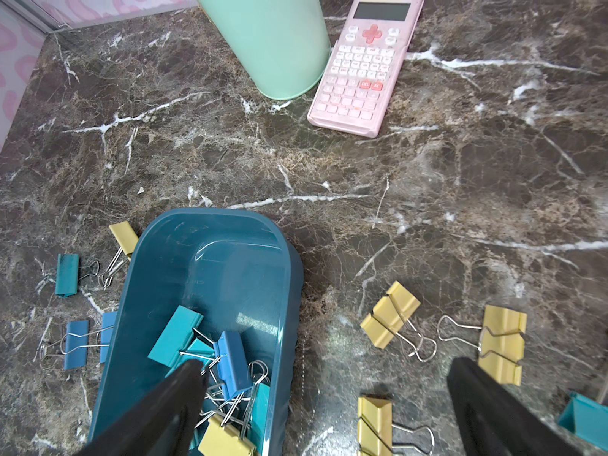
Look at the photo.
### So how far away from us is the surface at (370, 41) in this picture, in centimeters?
27.3 cm

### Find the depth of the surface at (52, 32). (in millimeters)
551 mm

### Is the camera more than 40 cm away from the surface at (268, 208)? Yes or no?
no

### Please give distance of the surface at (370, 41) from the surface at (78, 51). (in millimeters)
546 mm

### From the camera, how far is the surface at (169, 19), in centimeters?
43.2 cm

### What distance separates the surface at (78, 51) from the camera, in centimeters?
50.2 cm

